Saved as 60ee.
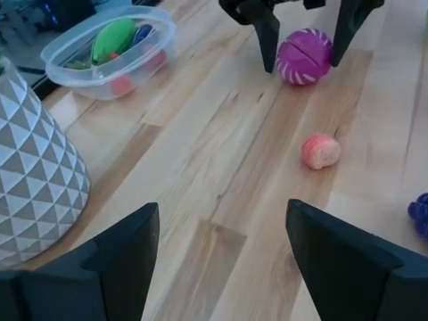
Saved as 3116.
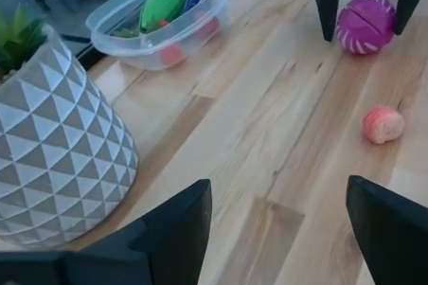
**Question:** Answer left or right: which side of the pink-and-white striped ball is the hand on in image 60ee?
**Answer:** left

